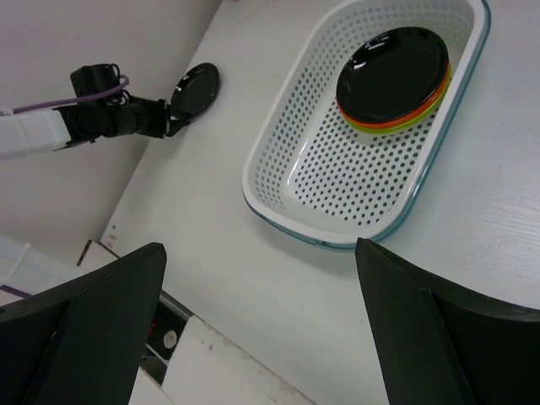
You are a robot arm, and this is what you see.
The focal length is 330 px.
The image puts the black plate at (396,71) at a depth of 17.6 inches.
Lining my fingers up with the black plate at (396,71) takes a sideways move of 6.9 inches to the right.
